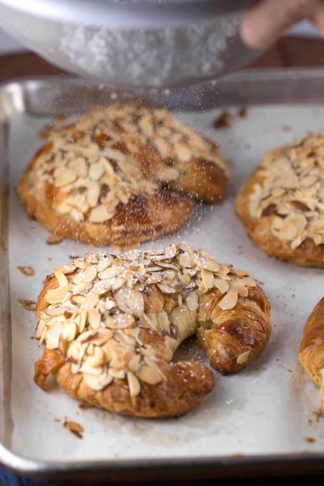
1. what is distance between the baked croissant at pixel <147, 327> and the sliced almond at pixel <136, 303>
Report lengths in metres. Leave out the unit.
0.017
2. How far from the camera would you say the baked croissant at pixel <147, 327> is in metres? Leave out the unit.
0.558
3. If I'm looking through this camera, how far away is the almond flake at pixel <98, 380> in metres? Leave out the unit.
0.533
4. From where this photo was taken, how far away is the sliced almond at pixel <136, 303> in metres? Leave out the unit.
0.567
